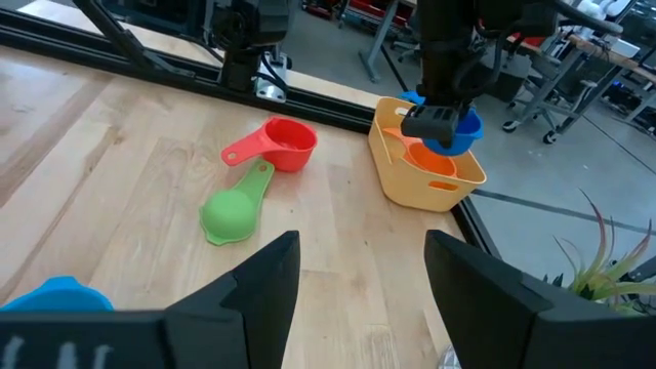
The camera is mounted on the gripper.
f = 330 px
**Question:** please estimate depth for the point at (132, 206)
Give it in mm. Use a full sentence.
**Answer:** In this image, the depth of the point at (132, 206) is roughly 341 mm.

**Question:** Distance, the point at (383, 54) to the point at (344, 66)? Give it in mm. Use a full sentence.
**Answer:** Between the point at (383, 54) and the point at (344, 66), the distance is 901 mm.

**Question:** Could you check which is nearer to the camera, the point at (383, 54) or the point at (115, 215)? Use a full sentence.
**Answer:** Checking the point at (383, 54) against the point at (115, 215), the one with less depth is the point at (115, 215).

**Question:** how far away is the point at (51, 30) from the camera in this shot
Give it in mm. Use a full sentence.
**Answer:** Along the camera's viewing axis, the point at (51, 30) is 490 mm out.

